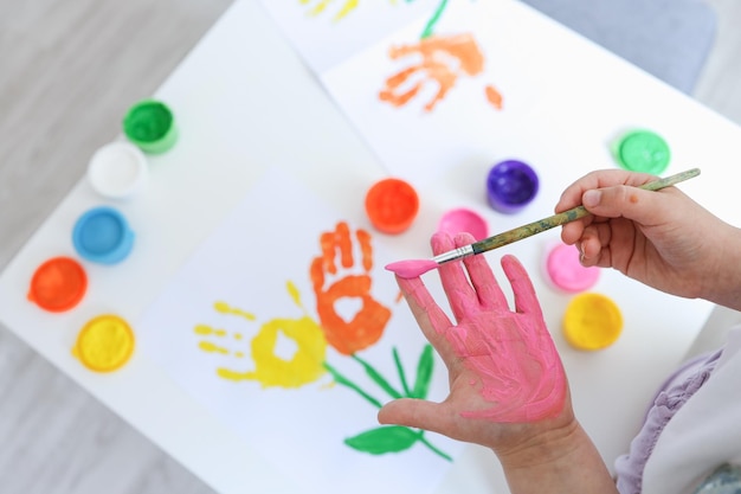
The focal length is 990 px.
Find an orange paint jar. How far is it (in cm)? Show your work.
Location: (58, 284)
Edges: (31, 301), (83, 269)
Apparent size = √((83 − 31)² + (301 − 269)²) = 61 px
Actual size ≈ 3.7 cm
Distance from the camera = focal length × actual size ÷ apparent size = 990 × 3.7 ÷ 61 = 60.0 cm
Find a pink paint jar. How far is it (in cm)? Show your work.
Location: (568, 269)
Edges: (547, 251), (591, 287)
Apparent size = √((591 − 547)² + (287 − 251)²) = 57 px
Actual size ≈ 3.4 cm
Distance from the camera = focal length × actual size ÷ apparent size = 990 × 3.4 ÷ 57 = 59.1 cm
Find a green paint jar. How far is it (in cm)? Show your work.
Location: (150, 127)
Edges: (131, 107), (171, 147)
Apparent size = √((171 − 131)² + (147 − 107)²) = 57 px
Actual size ≈ 3.5 cm
Distance from the camera = focal length × actual size ÷ apparent size = 990 × 3.5 ÷ 57 = 60.8 cm
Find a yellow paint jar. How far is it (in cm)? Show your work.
Location: (104, 344)
Edges: (79, 360), (129, 327)
Apparent size = √((129 − 79)² + (360 − 327)²) = 60 px
Actual size ≈ 3.6 cm
Distance from the camera = focal length × actual size ÷ apparent size = 990 × 3.6 ÷ 60 = 59.4 cm
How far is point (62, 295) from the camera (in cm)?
60.1
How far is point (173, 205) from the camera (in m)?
0.621
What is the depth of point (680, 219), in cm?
51.5
